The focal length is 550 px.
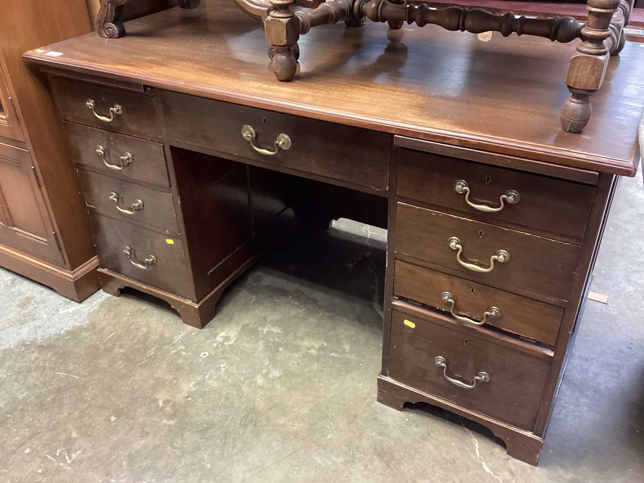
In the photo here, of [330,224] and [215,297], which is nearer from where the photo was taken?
[215,297]

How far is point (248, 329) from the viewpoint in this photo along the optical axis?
5.94ft

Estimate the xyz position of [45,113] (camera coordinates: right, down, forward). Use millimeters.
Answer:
(-820, -380, 1641)

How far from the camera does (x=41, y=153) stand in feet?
5.47

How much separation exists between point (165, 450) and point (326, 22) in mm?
1182

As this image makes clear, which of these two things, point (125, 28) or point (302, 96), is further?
point (125, 28)

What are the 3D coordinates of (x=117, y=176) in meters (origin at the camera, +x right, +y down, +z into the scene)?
(-0.60, -0.19, 1.62)

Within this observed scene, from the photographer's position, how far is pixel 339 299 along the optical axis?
194 centimetres

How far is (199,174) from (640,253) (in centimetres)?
172

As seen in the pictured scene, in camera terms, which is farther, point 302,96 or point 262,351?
point 262,351

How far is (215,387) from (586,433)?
3.35 ft

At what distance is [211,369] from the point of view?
5.47 ft

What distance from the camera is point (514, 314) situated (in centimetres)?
120

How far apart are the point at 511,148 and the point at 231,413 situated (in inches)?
40.4

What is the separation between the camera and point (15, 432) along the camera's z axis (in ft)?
4.88

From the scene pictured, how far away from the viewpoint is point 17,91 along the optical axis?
155cm

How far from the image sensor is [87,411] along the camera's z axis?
1546 millimetres

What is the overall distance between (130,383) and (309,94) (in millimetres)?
1007

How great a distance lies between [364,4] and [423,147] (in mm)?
636

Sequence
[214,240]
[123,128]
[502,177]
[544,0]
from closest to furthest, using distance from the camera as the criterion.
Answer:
[502,177], [123,128], [214,240], [544,0]

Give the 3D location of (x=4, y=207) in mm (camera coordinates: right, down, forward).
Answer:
(-1088, -117, 1891)

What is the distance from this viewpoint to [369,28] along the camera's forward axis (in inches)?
64.9

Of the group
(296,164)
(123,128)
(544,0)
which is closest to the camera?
(296,164)
